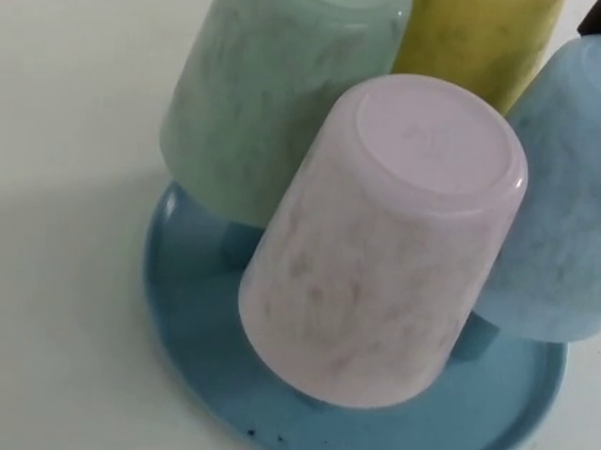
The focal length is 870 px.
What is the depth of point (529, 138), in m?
0.296
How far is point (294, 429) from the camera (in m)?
0.368
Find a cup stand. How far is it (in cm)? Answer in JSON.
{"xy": [498, 388], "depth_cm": 40.3}
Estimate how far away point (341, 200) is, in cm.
24.4
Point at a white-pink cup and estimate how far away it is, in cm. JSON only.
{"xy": [383, 242], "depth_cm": 24.2}
